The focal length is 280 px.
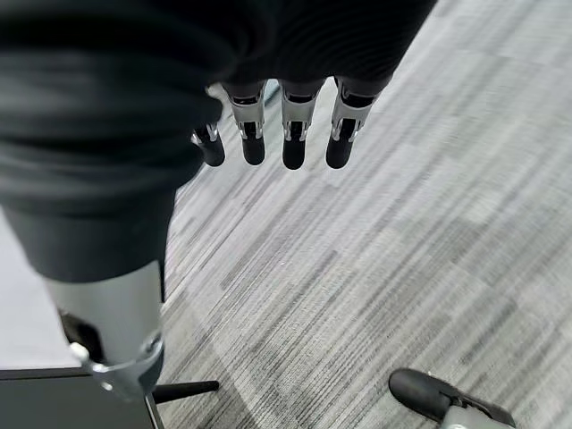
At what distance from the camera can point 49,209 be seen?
5.7 centimetres

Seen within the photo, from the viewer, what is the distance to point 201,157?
0.07 m

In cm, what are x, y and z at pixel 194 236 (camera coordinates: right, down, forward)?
(-28.7, 3.4, 103.0)

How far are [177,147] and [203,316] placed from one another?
0.87 metres

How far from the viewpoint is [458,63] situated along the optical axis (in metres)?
0.70

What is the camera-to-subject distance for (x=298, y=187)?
84.3 centimetres

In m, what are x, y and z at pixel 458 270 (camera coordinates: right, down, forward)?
(0.362, 0.084, 0.551)

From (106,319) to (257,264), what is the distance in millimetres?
751

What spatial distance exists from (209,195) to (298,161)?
936 millimetres

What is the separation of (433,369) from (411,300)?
126 millimetres

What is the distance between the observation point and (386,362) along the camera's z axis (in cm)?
55.7

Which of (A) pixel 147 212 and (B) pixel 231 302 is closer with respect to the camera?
(A) pixel 147 212

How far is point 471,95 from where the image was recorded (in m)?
0.66

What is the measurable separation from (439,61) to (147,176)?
3.005 feet

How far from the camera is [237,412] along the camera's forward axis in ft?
2.25

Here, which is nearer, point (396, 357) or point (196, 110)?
point (196, 110)

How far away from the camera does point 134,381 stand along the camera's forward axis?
84 mm

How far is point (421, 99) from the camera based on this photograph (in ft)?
2.38

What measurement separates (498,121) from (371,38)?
0.72 metres

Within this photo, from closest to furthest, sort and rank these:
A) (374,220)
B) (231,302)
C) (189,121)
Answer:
(189,121) < (374,220) < (231,302)

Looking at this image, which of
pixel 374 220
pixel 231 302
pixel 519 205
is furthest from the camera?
pixel 231 302

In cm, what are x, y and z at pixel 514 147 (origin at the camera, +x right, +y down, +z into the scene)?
(49.0, -16.2, 57.3)
